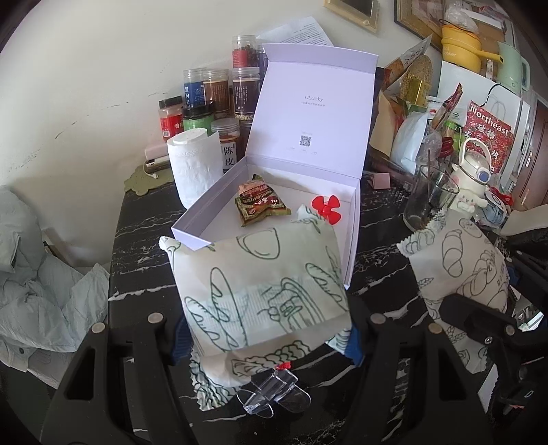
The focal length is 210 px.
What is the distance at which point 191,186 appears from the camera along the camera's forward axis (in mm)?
330

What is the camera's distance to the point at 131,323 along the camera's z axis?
0.20m

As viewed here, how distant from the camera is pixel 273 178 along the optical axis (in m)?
0.41

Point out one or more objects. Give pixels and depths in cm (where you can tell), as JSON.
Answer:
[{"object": "glass", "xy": [430, 199]}, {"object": "pale bread packet", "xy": [260, 291], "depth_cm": 7.1}, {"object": "white toy bottle", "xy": [474, 181]}, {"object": "red bow", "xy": [325, 210]}, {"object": "paper roll", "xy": [195, 168], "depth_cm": 31.3}, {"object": "brown snack bag", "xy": [262, 204], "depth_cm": 32.3}]

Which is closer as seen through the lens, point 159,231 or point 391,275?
point 391,275

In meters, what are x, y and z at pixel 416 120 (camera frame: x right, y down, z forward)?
(0.336, -0.222, 0.346)

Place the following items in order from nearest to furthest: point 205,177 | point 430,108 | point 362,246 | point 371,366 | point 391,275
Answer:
point 371,366
point 391,275
point 362,246
point 205,177
point 430,108

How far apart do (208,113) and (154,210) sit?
0.22 metres

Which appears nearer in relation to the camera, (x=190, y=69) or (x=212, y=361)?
(x=212, y=361)

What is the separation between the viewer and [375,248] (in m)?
0.30

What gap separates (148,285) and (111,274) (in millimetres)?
79

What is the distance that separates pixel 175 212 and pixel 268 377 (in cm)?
31.0

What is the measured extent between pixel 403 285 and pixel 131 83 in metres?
0.70

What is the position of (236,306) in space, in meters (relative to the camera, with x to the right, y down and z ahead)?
(-0.011, 0.031, 0.069)

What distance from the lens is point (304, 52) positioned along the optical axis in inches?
12.13

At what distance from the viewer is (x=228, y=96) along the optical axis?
1.356 ft

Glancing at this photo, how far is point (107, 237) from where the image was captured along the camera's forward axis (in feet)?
1.91

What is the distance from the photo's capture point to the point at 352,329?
7.0cm
